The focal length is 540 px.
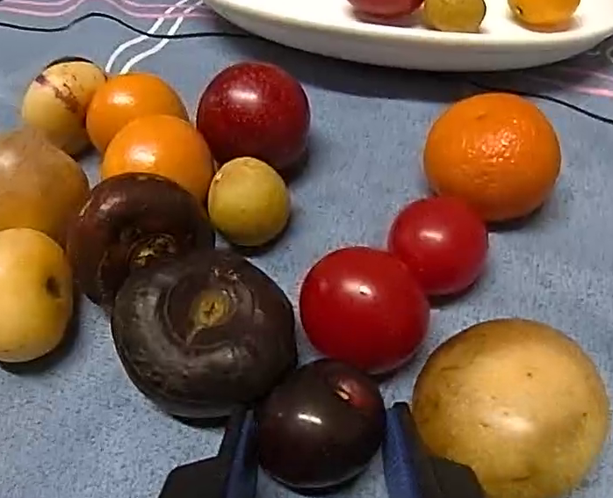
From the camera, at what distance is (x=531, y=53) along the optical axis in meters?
0.19

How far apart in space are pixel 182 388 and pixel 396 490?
0.05 m

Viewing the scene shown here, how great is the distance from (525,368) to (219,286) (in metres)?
0.07

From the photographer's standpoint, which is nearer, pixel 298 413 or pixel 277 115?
pixel 298 413

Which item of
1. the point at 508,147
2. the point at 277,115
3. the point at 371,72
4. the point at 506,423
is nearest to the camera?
the point at 506,423

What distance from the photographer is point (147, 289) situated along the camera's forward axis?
0.428 ft

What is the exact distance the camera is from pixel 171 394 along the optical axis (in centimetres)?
12.1

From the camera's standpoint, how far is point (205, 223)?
149 mm

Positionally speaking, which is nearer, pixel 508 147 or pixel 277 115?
pixel 508 147

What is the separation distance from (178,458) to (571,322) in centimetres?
11.5

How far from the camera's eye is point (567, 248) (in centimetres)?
15.9

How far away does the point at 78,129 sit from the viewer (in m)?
0.20

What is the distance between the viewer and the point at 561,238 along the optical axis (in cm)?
16.2

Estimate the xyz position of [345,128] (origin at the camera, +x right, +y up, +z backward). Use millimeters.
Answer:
(15, 46, -204)

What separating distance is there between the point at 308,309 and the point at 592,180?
0.12 meters

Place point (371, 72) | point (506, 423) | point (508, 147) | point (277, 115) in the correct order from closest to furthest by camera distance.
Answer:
point (506, 423), point (508, 147), point (277, 115), point (371, 72)

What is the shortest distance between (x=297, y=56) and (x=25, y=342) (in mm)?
172

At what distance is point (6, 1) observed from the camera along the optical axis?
0.34 meters

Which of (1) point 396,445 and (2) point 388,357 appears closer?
(1) point 396,445

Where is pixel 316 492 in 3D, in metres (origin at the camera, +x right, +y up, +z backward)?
(0.002, -0.057, -0.119)

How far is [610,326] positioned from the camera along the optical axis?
0.459ft

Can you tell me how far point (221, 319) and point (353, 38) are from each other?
0.12 meters

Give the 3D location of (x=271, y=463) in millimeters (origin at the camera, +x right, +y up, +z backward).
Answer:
(-8, -47, -113)
